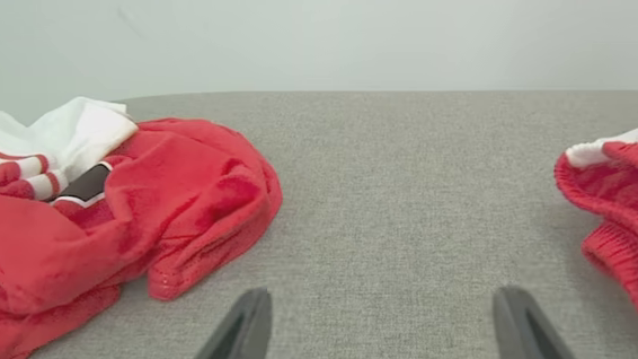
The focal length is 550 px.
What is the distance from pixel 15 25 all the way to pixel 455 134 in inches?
20.71

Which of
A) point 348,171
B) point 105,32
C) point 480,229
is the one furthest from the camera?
point 105,32

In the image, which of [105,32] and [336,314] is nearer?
[336,314]

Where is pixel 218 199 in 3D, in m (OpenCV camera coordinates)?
(-0.044, 0.010, 0.255)

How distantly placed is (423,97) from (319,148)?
0.11 meters

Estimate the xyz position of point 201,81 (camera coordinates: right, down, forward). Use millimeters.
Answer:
(-125, -104, 655)

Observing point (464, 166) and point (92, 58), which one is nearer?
point (464, 166)

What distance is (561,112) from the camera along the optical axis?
14.64 inches

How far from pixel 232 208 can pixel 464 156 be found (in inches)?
5.66

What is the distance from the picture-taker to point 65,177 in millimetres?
281

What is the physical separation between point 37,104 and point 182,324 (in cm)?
55.6

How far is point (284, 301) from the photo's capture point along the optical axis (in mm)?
236

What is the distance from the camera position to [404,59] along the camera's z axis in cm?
60.5

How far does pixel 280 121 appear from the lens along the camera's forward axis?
409mm

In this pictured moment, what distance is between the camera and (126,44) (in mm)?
649

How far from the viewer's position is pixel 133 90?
67.3 cm

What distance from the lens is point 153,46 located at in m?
0.65

